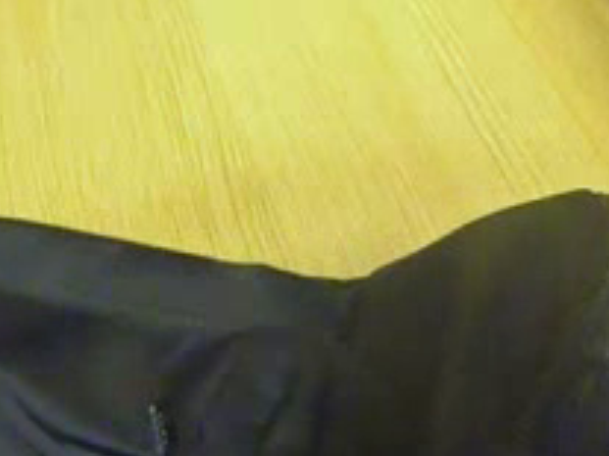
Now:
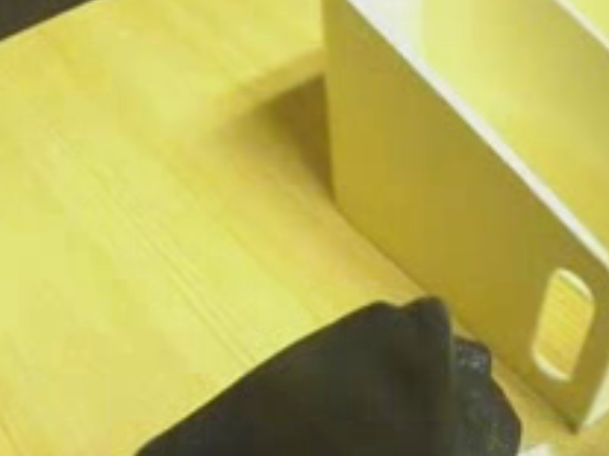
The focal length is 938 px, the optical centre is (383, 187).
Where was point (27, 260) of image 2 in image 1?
[293, 19]
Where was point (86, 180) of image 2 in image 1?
out of view
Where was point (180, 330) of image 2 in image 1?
[434, 109]
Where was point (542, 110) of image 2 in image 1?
out of view
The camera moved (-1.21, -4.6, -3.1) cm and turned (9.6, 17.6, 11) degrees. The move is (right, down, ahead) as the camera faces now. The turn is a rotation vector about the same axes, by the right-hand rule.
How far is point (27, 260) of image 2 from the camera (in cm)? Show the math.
In image 1: (293, 19)
Lens distortion: too large to triangulate
Depth by eye ≈ 54.3 cm
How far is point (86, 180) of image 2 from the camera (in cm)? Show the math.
In image 1: out of view, so can't triangulate
Depth by eye ≈ 58.8 cm
